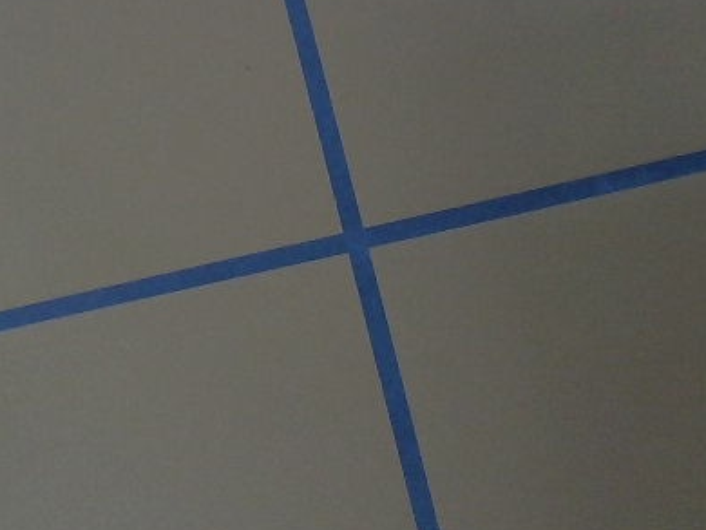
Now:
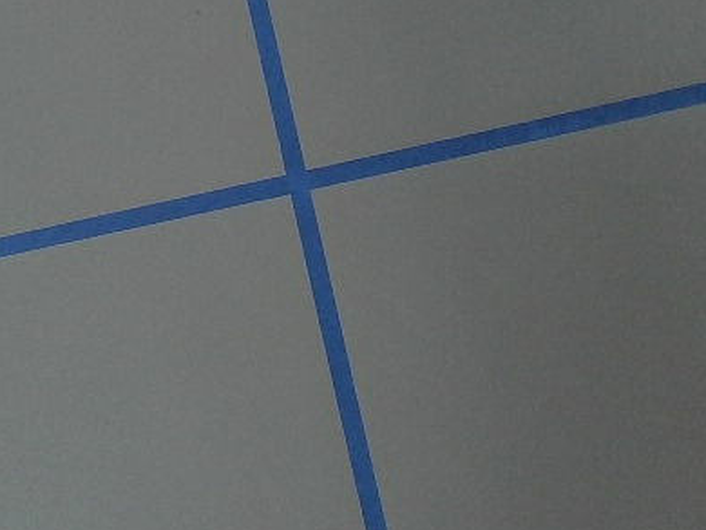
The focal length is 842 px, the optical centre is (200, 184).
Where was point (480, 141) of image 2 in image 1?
[545, 196]
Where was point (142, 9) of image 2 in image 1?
[189, 63]
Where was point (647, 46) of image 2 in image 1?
out of view
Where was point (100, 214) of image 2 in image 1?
[150, 275]
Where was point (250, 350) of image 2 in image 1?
[310, 415]
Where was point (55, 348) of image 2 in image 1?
[106, 415]
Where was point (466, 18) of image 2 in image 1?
[526, 68]
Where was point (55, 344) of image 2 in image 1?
[106, 411]
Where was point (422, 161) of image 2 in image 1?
[485, 217]
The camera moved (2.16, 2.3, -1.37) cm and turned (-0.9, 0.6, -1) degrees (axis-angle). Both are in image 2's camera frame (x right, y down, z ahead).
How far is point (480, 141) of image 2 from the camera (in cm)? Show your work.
In image 1: (545, 196)
Lens distortion: small
With the camera's turn undone = (545, 196) rotated by (0.9, -0.6, 1) degrees = (535, 189)
Parallax in x = 535 - 480 = 55 px
Pixels from centre = 535 - 200 = 335 px
Depth = (focal length × move right - pixels from centre × move ahead) / parallax = (842 × 2.16 - 335 × (-1.37)) / 55 = (1818.72 - (-458.95)) / 55 = 2277.67 / 55 = 41.4 cm
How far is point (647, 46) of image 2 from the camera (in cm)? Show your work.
In image 1: out of view, so can't triangulate
Depth by eye ≈ 41.3 cm
